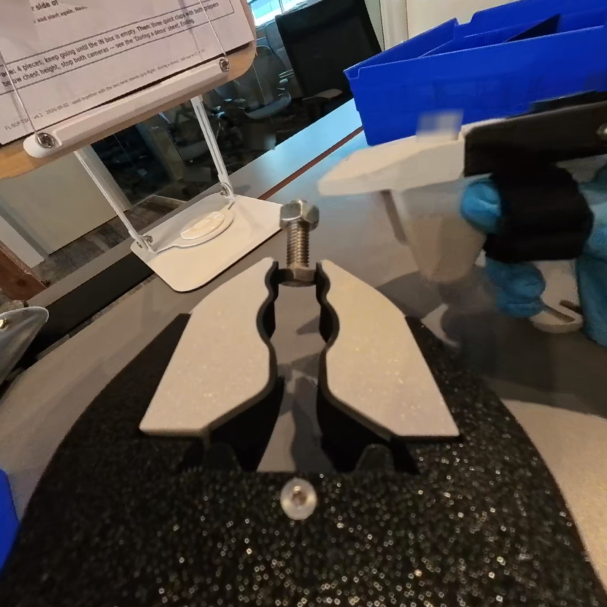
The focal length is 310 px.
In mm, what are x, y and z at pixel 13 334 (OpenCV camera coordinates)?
(-306, 31, 316)

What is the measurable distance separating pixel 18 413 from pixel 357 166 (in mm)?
321

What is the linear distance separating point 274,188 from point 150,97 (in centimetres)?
19.8

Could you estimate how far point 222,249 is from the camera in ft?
1.127

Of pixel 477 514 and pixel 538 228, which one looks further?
pixel 538 228

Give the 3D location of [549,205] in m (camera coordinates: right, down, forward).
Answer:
(0.084, -0.034, 0.105)

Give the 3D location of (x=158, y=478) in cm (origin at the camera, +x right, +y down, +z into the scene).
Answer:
(-2.6, 3.1, 5.7)

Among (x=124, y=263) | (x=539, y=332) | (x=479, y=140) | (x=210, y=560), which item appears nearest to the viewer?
(x=210, y=560)

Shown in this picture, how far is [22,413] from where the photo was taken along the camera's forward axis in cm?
24.9

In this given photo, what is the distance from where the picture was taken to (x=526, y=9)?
1.190ft

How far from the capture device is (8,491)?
0.196m

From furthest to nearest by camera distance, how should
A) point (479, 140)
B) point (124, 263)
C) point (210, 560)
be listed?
point (124, 263), point (479, 140), point (210, 560)

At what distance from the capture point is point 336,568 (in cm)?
4.5

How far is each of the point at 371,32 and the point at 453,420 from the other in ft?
6.191

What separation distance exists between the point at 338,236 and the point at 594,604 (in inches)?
10.87

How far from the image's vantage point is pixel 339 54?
1364 millimetres

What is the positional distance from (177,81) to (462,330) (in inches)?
13.17

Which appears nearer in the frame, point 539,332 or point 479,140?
point 479,140

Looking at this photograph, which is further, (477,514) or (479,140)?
(479,140)

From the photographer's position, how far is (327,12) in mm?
1296

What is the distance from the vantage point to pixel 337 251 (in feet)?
0.925

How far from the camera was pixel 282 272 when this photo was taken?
126 millimetres

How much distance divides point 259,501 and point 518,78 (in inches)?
13.56
